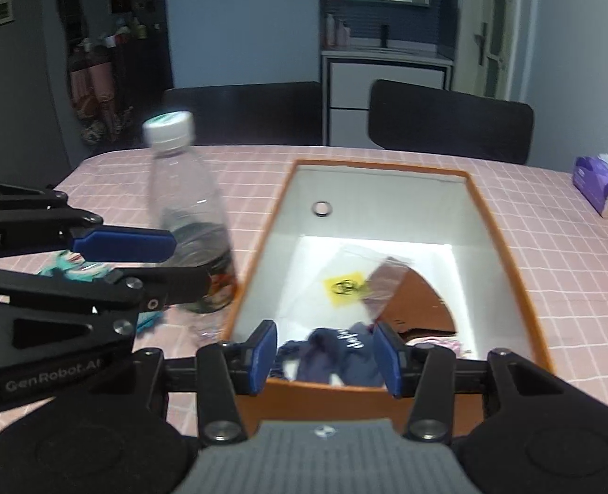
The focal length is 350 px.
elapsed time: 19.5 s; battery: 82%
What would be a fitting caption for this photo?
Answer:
A gripper reaches toward an open box of small items on a pink checked table.
What's the camera depth reading for the pink checked table at (566, 304)? Give it in m.
Answer:
0.353 m
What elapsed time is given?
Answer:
19.5 s
Tell me: the spot at (552, 1) or the spot at (182, 333), which is nearer the camera?
Answer:
The spot at (182, 333)
Can you tell how far the spot at (548, 21) is from the camera? Give it in m.
Answer:
0.729 m
What is the distance between the pink checked table at (566, 304) and the spot at (135, 75), measured point to point? Give it in m.
Answer:
3.439 m
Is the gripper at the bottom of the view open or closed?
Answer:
It is open.
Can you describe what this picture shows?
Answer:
A black gripper with blue fingertips is in front of an open white-lined box holding dark cloth and other items, with a plastic bottle beside it on a pink checked table and black chairs behind.
